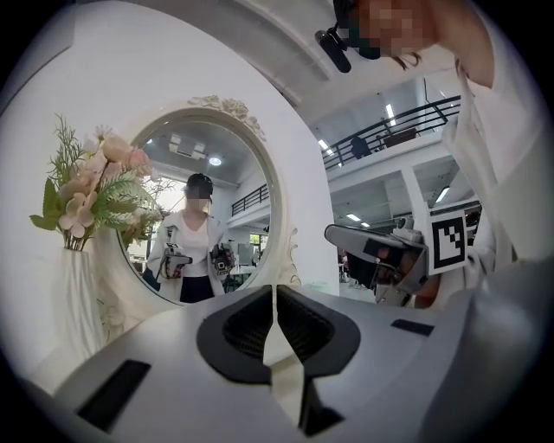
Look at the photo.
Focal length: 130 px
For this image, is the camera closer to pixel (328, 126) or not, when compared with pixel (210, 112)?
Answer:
nope
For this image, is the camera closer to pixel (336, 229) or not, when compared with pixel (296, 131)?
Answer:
yep
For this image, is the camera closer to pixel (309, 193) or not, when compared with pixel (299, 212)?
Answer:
nope
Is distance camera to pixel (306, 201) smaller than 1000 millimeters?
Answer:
yep
